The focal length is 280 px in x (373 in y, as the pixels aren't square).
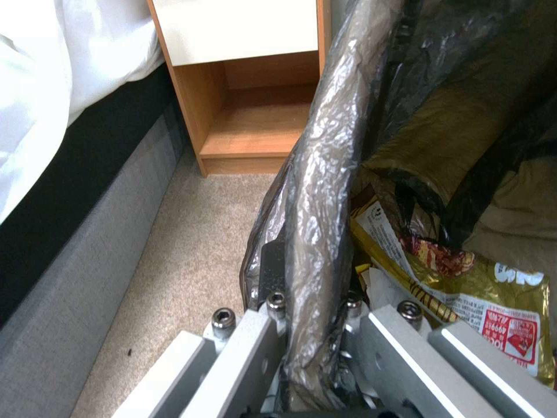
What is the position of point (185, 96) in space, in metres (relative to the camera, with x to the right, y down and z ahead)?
(-0.266, -0.255, 0.829)

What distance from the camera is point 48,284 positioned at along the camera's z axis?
548mm

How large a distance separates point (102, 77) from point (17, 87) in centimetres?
22.4

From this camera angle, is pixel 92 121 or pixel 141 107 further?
pixel 141 107

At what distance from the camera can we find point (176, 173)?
1.001 metres

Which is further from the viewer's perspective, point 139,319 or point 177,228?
point 177,228

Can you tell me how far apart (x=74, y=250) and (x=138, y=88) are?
346 mm

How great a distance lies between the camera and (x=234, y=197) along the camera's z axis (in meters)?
0.898

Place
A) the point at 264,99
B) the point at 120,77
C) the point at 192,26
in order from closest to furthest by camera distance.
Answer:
the point at 120,77, the point at 192,26, the point at 264,99

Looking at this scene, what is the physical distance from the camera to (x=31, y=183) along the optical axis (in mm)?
346

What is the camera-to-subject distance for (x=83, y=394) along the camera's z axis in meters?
0.628

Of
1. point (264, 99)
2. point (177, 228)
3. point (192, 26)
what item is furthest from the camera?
point (264, 99)

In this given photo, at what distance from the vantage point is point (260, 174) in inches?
36.90

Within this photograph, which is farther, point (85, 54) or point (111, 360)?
point (111, 360)

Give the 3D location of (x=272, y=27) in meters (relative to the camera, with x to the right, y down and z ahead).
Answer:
(-0.006, -0.311, 0.630)

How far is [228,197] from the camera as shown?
2.959 ft

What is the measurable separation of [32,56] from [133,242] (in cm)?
52.8

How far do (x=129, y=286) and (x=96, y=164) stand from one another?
0.890 feet

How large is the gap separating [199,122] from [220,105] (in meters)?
0.162

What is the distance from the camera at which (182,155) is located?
1046mm

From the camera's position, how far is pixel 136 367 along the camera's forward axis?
644mm

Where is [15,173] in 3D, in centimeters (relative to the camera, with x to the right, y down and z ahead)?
(-30.7, -3.4, 33.0)

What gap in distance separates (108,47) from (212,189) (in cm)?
47.3
